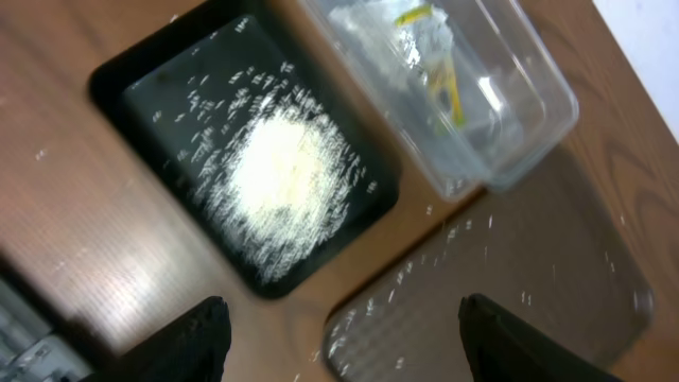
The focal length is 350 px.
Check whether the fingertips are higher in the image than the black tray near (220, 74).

No.

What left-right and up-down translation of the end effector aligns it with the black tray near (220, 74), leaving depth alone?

Left: 12.9 cm; up: 2.4 cm.

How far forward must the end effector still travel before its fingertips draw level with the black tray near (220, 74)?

Approx. 30.7 cm.

